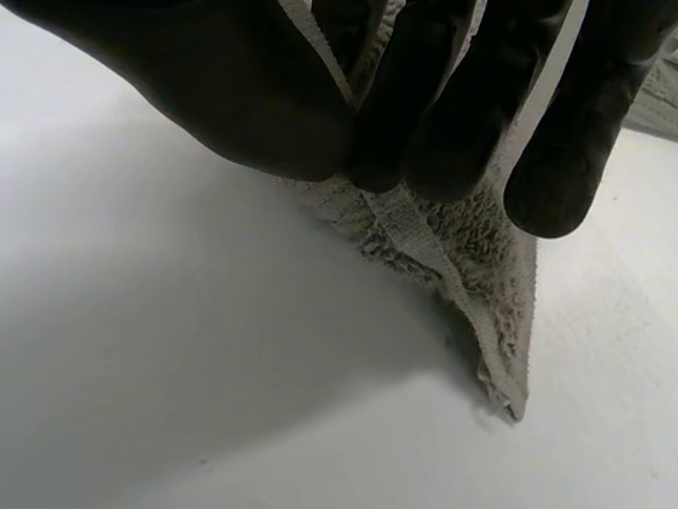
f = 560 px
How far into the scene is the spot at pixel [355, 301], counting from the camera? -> It's roughly 0.14 metres from the lens.
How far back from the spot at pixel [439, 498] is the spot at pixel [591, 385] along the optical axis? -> About 0.04 metres.
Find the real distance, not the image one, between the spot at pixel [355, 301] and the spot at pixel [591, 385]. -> About 0.08 metres, straight-line.
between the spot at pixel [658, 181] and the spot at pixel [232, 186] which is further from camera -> Probably the spot at pixel [658, 181].
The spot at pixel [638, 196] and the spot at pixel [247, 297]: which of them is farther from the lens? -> The spot at pixel [638, 196] lies farther out.
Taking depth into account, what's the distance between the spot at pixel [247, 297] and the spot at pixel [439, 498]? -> Somewhere around 0.06 metres.
